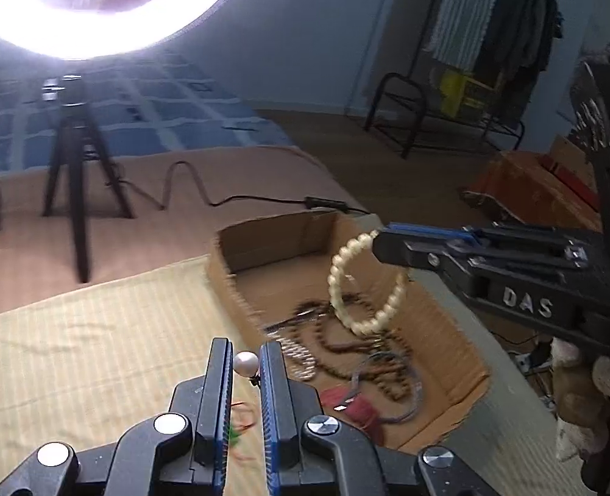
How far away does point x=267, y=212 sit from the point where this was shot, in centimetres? Estimated at 51.5 centimetres.
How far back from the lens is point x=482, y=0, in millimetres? I'd say 1593 millimetres.
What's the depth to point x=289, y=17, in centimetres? Maybe 160.5 centimetres.
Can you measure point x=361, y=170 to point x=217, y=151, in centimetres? I get 107.7 centimetres.
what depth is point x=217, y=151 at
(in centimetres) I'd say 61.5 centimetres.
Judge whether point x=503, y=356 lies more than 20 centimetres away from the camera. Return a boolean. True
